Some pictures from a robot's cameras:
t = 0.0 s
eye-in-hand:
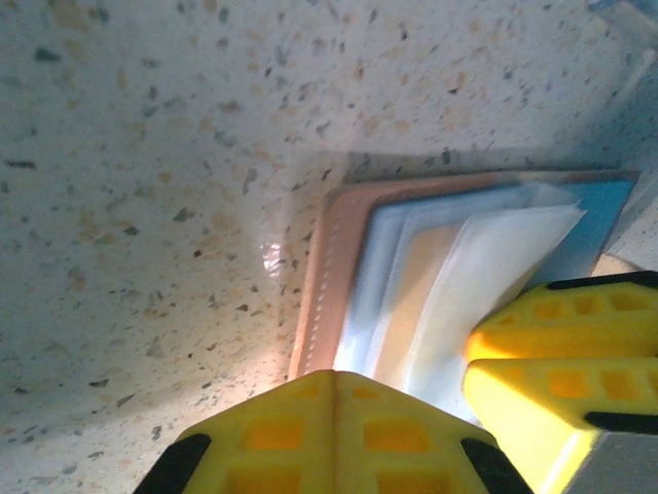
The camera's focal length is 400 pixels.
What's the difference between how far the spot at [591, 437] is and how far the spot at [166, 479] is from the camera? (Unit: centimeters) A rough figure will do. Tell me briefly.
by 4 cm
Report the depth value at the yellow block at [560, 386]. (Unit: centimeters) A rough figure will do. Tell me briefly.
11 cm or so.
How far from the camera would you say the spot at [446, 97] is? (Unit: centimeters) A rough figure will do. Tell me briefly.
About 9 cm.
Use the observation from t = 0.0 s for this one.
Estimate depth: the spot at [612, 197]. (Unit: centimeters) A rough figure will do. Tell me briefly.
Maybe 16 cm.
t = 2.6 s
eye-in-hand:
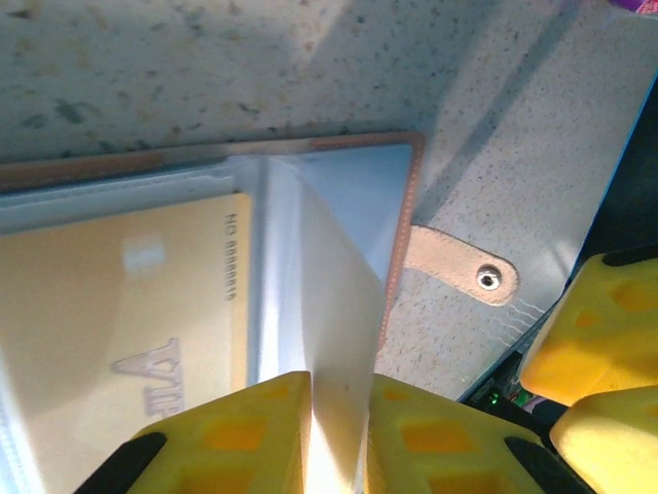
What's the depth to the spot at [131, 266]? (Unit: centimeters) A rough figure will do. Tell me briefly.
About 8 cm from the camera.
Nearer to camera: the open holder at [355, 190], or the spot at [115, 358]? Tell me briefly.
the spot at [115, 358]
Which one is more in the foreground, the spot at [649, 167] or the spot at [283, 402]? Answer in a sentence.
It's the spot at [283, 402].
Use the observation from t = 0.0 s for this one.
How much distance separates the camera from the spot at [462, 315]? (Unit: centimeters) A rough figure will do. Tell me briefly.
Estimated at 13 cm.
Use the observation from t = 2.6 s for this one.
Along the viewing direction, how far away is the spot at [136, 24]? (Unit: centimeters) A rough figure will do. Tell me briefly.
8 cm from the camera.
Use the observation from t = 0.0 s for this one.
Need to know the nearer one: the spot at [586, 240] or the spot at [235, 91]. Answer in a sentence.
That would be the spot at [235, 91].
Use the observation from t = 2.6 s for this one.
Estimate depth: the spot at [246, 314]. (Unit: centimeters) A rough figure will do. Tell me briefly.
Depth: 11 cm.
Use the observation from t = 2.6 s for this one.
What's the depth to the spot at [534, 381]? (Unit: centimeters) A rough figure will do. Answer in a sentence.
Its depth is about 9 cm.
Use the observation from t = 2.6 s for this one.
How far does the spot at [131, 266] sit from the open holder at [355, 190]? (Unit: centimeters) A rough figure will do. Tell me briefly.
Around 7 cm, point to point.
